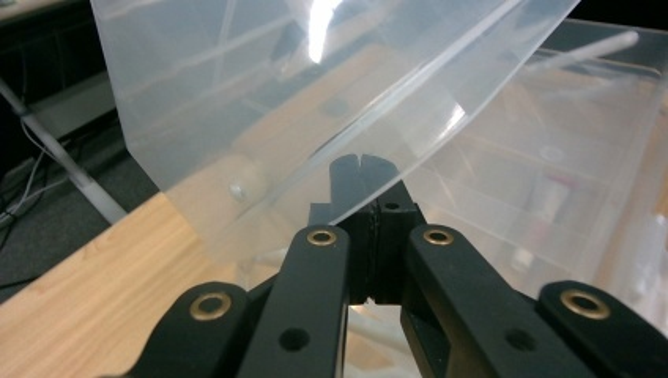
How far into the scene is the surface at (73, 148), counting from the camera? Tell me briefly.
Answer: It's 167.5 cm away.
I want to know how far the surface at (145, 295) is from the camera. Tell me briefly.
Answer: The surface at (145, 295) sits about 31.7 cm away.
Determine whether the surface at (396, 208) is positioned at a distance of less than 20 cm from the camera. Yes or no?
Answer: yes
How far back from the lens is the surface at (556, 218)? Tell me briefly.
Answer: About 32.3 cm.
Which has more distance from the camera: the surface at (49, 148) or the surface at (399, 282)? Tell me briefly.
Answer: The surface at (49, 148) is deeper.
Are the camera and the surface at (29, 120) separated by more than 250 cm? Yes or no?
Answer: no
